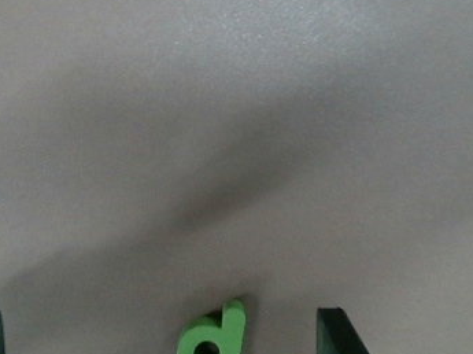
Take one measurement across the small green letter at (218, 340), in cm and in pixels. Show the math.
Actual size ≈ 2.3 cm
Edge pixels: (181, 336), (241, 344)
Size in the image = √((241 − 181)² + (344 − 336)²) = 61 px
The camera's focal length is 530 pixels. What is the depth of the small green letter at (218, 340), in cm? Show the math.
Distance = focal length × actual size / size in the image = 530 × 2.3 / 61 = 20.0 cm
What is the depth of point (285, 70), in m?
0.20
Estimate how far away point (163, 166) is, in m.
0.21
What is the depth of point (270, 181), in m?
0.21
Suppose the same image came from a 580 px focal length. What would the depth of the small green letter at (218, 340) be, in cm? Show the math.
Distance = focal length × actual size / size in the image = 580 × 2.3 / 61 = 21.9 cm
